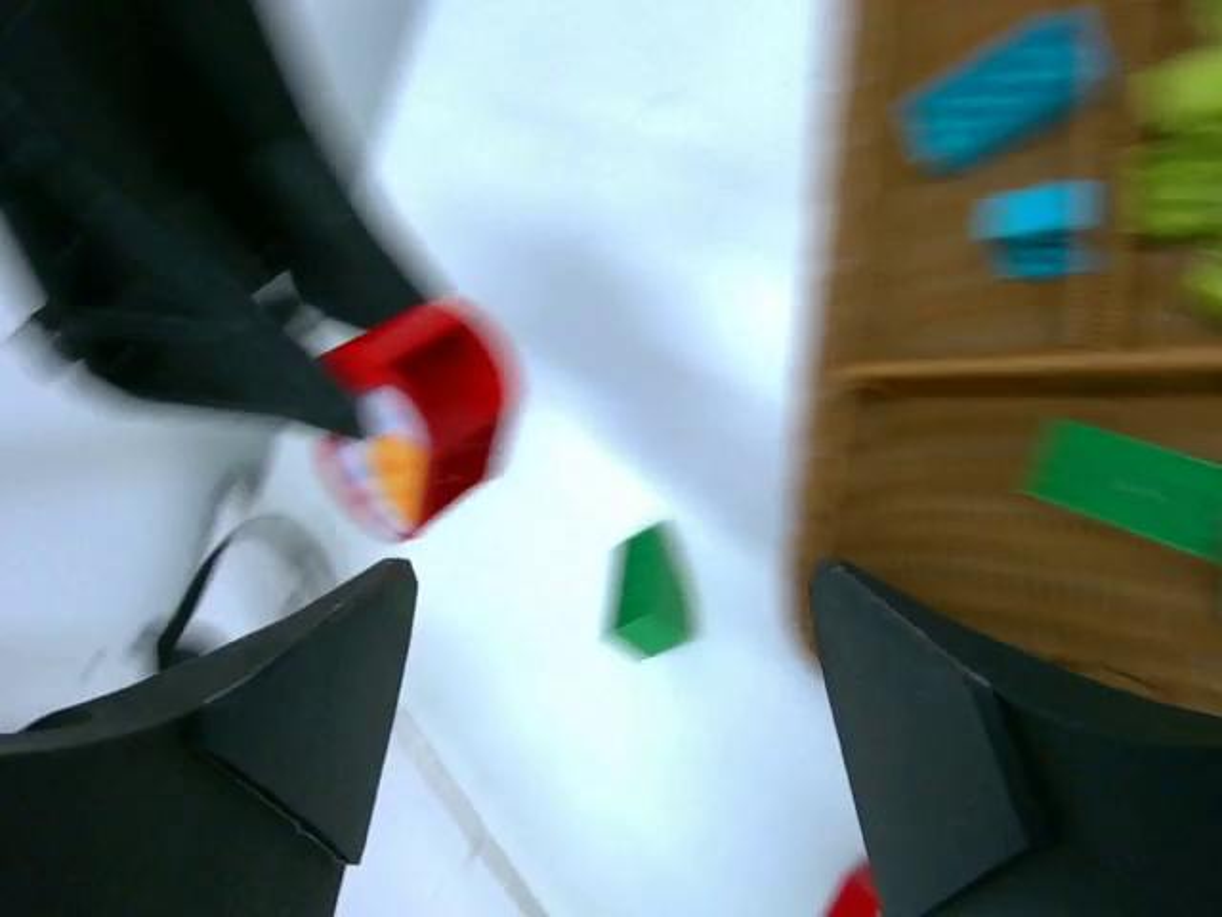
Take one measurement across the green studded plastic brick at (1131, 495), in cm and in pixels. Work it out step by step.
Real size ~ 3.2 cm
Opposite edges: (1121, 528), (1149, 443)
Size in pixels = sqrt((1149 - 1121)**2 + (528 - 443)**2) = 89 px
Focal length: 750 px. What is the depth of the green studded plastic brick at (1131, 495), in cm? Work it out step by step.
Depth = focal length * real size / size in pixels = 750 * 3.2 / 89 = 27.0 cm
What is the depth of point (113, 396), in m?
0.198
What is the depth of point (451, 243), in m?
0.600
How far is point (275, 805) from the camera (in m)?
0.090
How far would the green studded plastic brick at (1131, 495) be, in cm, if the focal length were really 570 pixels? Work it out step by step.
Depth = focal length * real size / size in pixels = 570 * 3.2 / 89 = 20.5 cm
